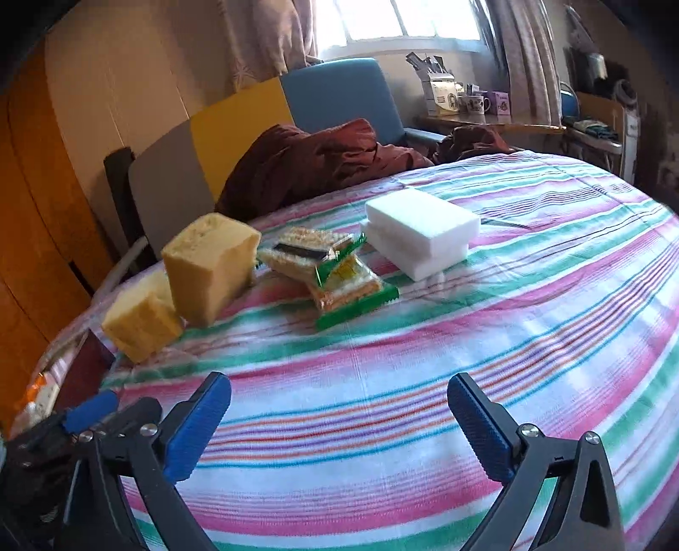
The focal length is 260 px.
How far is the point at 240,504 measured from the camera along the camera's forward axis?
9.3cm

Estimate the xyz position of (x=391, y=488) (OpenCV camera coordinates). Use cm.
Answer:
(2.3, 8.4, 9.0)

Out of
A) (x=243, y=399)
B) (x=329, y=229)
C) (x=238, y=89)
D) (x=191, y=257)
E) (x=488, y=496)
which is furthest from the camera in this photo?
(x=238, y=89)

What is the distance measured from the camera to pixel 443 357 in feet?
0.449

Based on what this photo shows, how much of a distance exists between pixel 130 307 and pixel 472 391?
24.0cm

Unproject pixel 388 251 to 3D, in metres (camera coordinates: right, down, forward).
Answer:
(0.042, -0.039, 0.217)

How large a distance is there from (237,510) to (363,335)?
131mm

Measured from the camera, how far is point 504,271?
174 mm

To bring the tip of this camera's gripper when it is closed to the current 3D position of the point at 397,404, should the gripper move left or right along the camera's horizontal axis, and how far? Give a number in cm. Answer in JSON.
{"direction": "right", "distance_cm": 2.9}

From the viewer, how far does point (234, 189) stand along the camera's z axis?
0.433 meters

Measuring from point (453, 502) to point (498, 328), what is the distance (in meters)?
0.104

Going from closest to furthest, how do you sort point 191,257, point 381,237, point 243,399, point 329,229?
point 243,399 → point 191,257 → point 381,237 → point 329,229

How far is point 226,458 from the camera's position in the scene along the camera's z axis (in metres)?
0.115

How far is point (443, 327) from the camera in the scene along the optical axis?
0.502ft

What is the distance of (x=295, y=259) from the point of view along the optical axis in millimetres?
200

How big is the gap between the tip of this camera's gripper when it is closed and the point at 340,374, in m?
0.019

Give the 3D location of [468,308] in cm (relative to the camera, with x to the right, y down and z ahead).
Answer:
(8.6, 0.8, 15.8)

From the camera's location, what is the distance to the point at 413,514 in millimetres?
77

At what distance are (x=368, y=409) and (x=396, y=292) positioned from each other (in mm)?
86

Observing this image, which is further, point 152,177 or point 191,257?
point 152,177

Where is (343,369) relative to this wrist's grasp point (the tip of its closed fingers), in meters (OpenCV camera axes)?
(0.001, 0.006, 0.020)

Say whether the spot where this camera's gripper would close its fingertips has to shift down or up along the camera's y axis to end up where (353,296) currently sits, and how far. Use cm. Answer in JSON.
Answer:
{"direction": "up", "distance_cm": 3.7}

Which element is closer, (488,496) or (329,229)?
(488,496)

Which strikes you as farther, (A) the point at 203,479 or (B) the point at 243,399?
(B) the point at 243,399

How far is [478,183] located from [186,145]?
0.946 metres

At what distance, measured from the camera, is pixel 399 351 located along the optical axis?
14.9 cm

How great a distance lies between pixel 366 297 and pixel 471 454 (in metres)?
0.119
